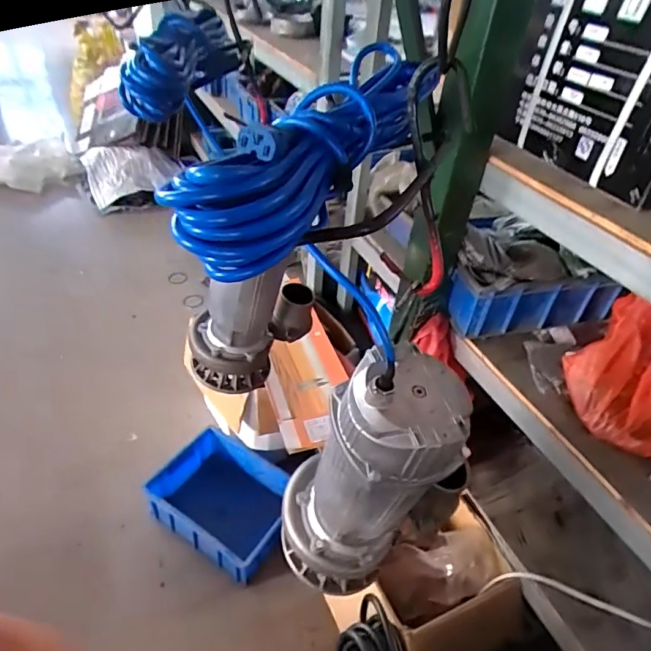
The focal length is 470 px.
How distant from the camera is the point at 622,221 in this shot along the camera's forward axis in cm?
72.7

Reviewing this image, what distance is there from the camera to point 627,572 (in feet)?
3.46

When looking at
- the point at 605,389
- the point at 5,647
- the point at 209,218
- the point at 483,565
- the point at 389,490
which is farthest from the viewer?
the point at 483,565

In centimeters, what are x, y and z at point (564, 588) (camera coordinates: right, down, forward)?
(51.1, 56.1, 101.4)

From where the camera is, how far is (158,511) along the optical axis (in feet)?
4.57

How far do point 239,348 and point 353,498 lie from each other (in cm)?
47.2

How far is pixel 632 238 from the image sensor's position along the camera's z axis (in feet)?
2.21

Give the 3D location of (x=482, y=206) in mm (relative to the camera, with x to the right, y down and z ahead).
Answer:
(420, -319, 1271)

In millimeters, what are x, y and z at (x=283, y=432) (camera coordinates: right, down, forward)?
(-110, 282, 1247)

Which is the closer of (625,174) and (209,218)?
(209,218)

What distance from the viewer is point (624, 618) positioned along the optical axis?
39.34 inches

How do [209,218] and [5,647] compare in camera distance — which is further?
[5,647]

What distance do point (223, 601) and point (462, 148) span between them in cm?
129.9

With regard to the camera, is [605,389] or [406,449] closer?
[406,449]

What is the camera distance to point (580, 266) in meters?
1.04

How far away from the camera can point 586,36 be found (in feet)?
2.39

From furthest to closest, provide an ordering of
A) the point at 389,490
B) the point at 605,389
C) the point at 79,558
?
1. the point at 79,558
2. the point at 605,389
3. the point at 389,490

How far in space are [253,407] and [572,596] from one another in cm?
92.3

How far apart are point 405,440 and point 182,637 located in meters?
1.25

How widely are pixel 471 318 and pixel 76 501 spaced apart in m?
1.43

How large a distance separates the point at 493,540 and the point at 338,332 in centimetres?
88.3

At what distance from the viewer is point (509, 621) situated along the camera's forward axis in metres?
1.07

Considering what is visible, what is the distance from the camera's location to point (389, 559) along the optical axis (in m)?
1.23
